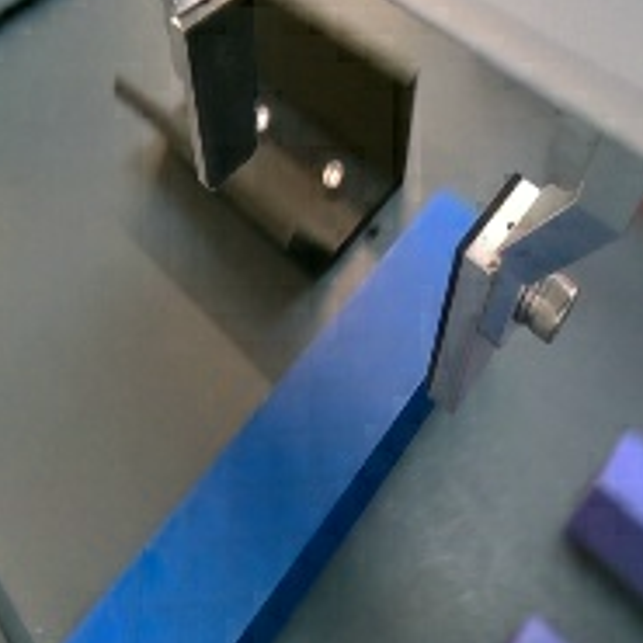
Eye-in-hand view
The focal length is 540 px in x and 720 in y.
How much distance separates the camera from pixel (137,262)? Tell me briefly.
Looks like 262 mm.
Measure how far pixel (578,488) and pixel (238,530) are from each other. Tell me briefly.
Around 133 mm, point to point.
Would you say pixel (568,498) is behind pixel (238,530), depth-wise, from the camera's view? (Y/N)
Y
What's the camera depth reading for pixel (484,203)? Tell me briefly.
It's about 279 mm away.
